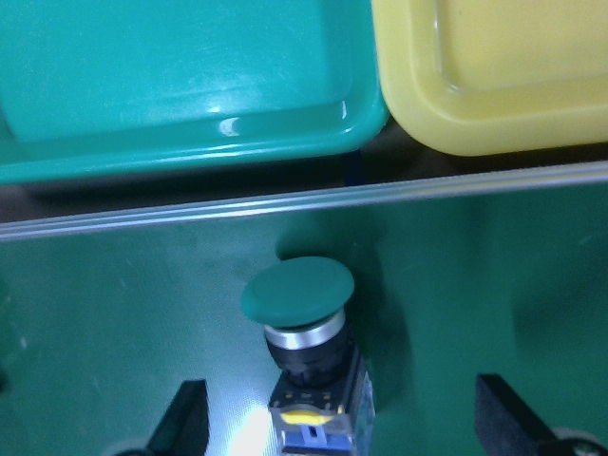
What distance separates the surface at (279, 334) from the camera? Answer in centimetres.
14.6 centimeters
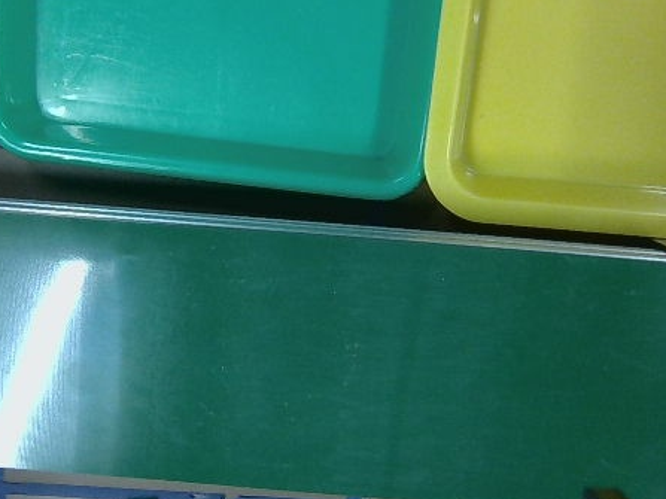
What distance separates the surface at (282, 294) from the camera? Answer in centimetres.
35.6 centimeters
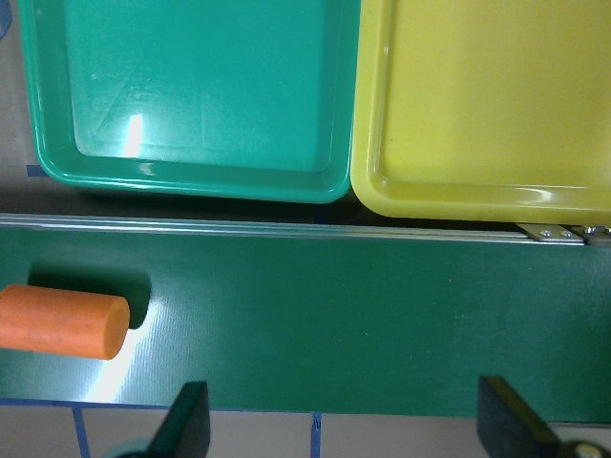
What distance separates the surface at (4, 196) from the camera? Answer in centimetres.
38.2 centimeters
